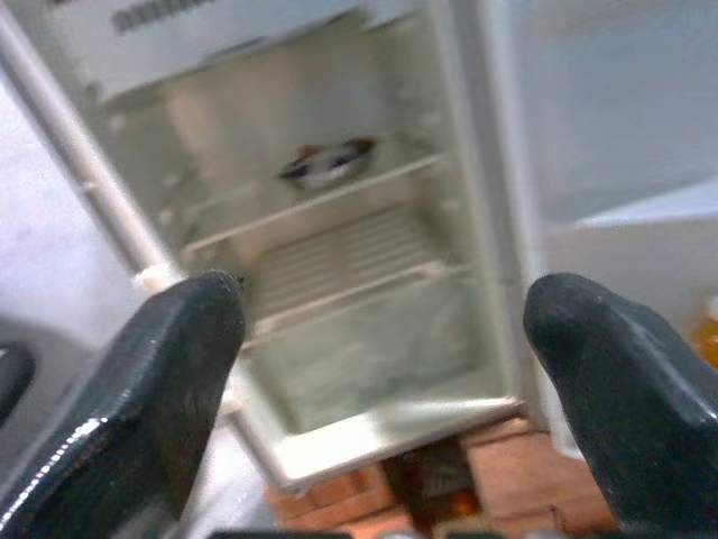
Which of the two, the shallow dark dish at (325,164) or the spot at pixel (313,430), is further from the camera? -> The spot at pixel (313,430)
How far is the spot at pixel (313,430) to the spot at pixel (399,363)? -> About 20.6 cm
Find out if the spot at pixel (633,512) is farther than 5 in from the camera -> No
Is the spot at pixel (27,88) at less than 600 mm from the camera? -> Yes
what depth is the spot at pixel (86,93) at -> About 52.5 cm
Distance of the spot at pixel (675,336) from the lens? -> About 6.9 cm
